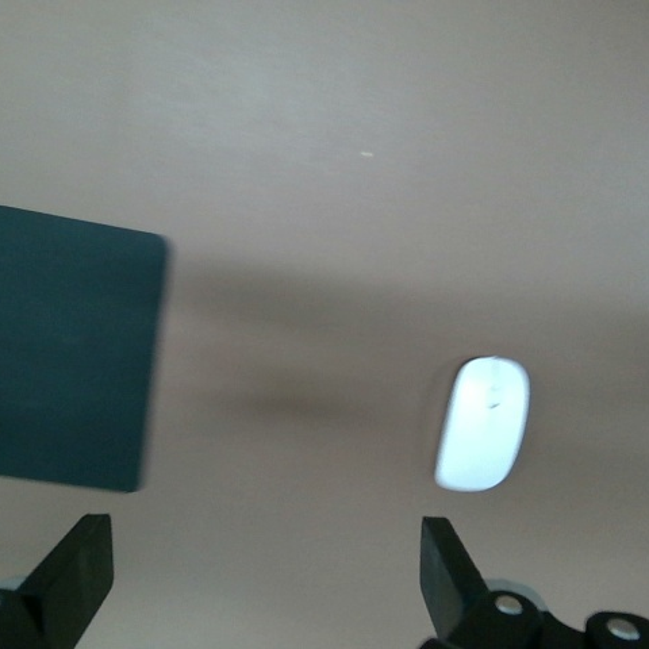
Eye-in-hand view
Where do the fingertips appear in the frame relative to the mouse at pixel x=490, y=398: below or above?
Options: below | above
below
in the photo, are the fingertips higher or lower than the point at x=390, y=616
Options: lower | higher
higher
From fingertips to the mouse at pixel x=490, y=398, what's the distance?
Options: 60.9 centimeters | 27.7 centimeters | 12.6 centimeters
27.7 centimeters
